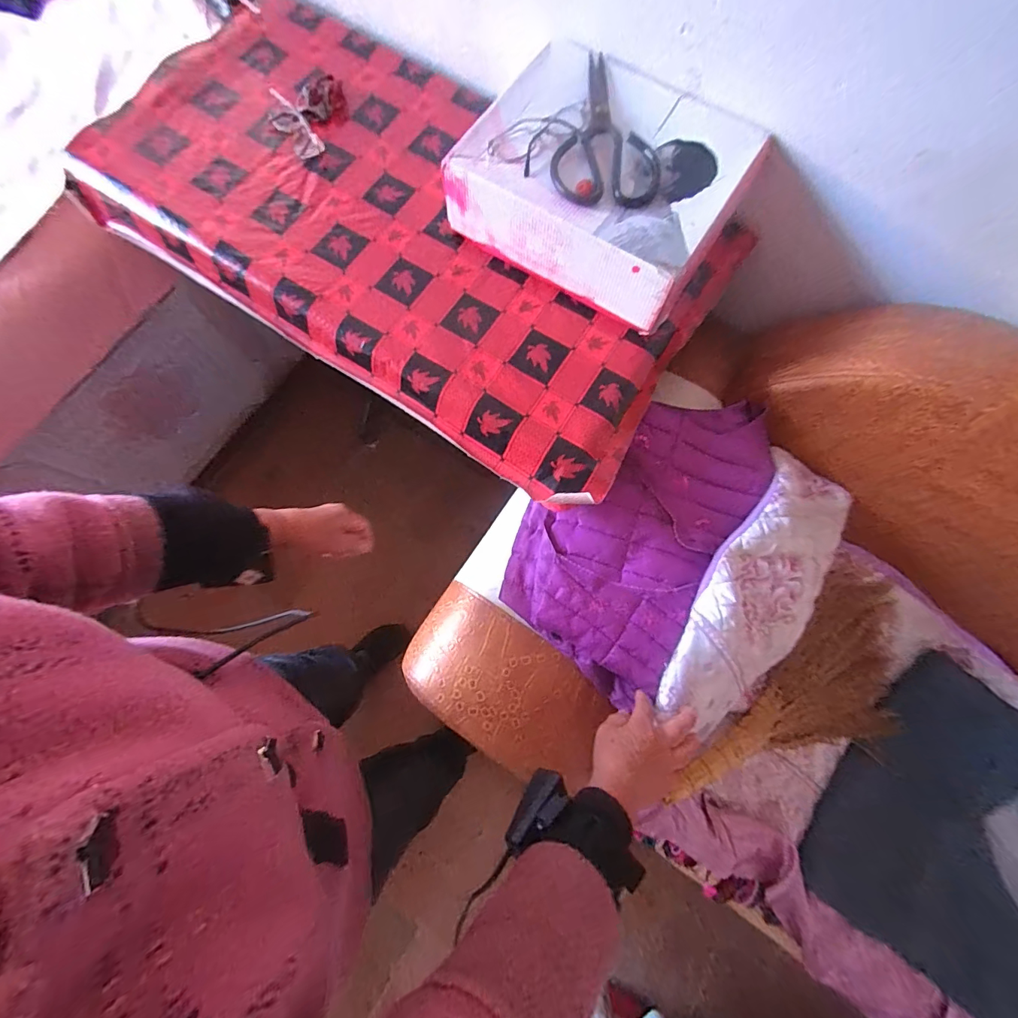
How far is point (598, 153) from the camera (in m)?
0.49
